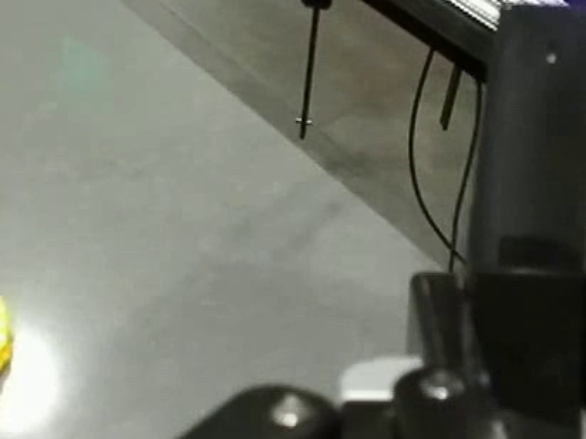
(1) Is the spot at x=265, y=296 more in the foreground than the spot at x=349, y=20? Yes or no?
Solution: yes
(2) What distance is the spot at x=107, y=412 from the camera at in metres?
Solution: 0.319 metres
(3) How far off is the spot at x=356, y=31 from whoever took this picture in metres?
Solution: 2.107 metres
